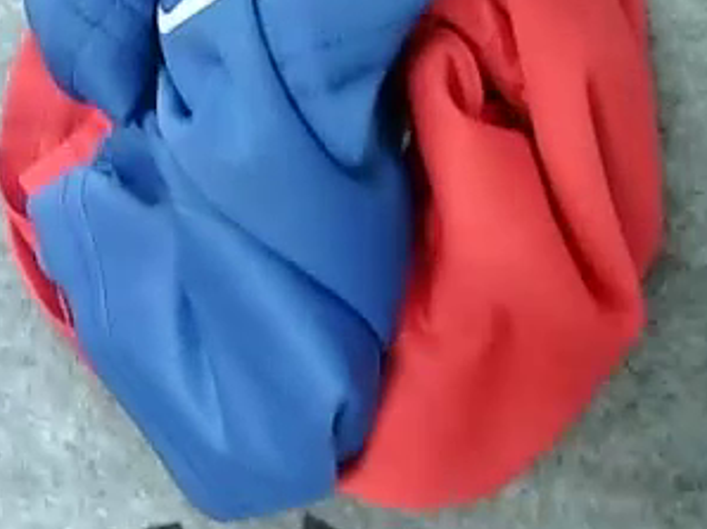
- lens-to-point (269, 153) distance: 0.185m
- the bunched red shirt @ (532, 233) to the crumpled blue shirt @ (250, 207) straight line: 0.053m
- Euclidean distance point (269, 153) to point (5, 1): 0.143m
